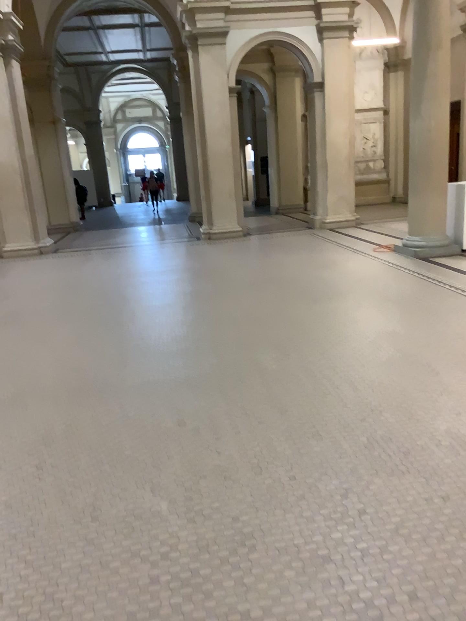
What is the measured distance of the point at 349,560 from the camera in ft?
6.49

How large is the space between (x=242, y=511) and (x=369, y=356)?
204 cm

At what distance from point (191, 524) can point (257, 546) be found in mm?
321

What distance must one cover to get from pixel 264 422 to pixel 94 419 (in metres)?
1.08

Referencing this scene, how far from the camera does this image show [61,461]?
9.25 feet

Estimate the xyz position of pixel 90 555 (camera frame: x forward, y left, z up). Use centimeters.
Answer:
(211, 58, -103)

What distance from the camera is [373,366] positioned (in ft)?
12.5

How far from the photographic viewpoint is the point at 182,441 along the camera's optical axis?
2.93 meters

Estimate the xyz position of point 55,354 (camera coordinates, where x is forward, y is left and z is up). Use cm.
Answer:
(452, 154, -44)

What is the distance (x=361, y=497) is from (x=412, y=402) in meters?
1.04

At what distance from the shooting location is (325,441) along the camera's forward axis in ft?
9.29

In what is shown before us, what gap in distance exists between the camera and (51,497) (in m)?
2.51

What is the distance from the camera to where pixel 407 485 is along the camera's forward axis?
2.42 meters

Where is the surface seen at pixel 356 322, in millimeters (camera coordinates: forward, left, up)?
(4805, -1162, -177)

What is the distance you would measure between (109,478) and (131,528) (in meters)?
0.43

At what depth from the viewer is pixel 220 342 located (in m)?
4.51

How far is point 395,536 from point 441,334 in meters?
2.61

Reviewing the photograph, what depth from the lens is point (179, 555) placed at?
6.80 ft
